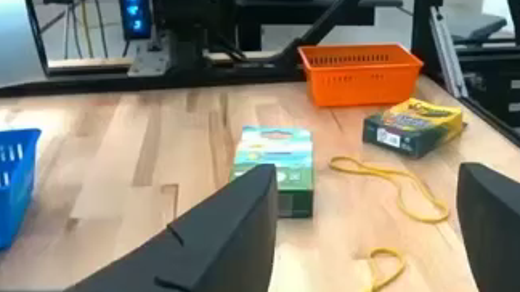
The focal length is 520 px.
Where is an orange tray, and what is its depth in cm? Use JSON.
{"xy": [357, 73], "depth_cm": 67.6}
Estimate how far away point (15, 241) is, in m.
0.404
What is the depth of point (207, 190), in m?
0.483
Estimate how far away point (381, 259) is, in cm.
38.9
